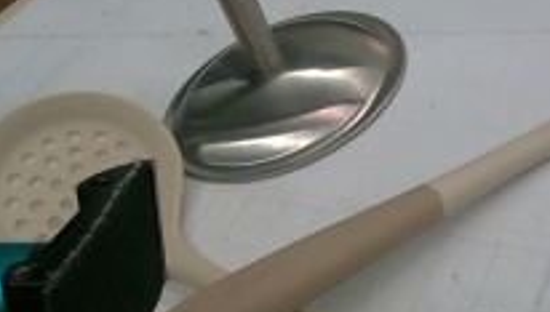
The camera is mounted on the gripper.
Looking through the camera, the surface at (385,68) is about 0.305 meters away.
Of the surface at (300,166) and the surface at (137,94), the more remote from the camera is the surface at (137,94).
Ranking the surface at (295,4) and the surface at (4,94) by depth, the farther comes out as the surface at (4,94).
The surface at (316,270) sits 0.193 meters from the camera.
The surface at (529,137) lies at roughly 0.222 meters from the camera.
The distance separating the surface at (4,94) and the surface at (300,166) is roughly 0.319 meters.
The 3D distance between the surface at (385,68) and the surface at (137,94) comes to 0.178 meters.
